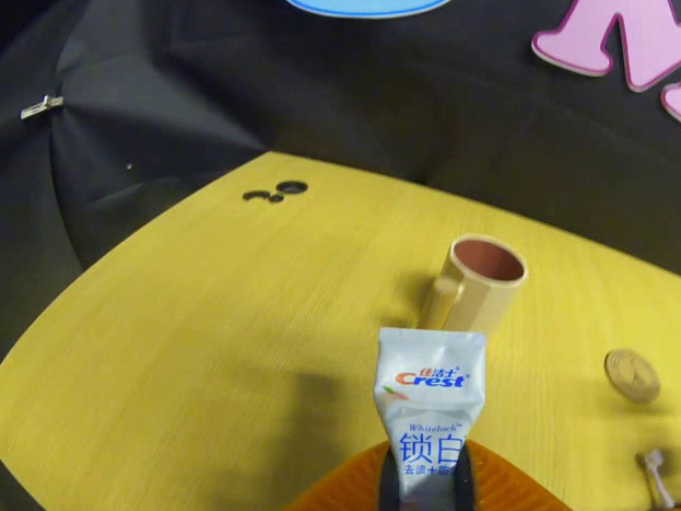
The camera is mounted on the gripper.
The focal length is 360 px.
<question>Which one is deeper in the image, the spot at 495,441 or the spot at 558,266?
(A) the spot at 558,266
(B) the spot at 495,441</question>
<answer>A</answer>
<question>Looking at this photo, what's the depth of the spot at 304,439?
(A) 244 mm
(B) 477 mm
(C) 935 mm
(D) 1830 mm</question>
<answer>A</answer>
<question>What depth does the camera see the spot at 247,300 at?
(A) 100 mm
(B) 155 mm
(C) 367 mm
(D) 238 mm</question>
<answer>C</answer>
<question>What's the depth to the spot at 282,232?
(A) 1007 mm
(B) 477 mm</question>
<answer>B</answer>
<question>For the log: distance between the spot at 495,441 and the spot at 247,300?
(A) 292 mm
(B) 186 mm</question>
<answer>A</answer>
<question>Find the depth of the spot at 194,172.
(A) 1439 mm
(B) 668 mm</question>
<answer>B</answer>
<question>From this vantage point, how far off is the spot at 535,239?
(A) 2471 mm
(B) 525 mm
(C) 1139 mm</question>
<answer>B</answer>
